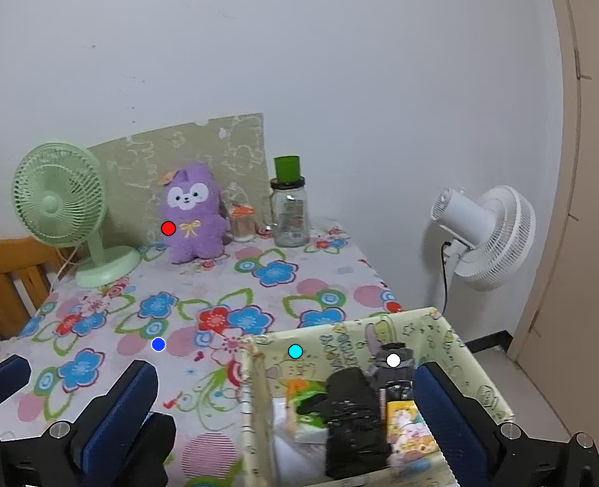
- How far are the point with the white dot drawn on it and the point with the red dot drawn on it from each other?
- Approximately 21.0 inches.
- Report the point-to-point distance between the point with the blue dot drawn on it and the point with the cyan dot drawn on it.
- Looks like 9.5 inches.
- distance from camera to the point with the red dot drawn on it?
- It's 24.4 inches away.
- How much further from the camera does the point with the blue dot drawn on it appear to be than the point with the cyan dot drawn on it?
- 4.9 inches, approximately.
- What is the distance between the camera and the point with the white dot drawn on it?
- Roughly 10.2 inches from the viewpoint.
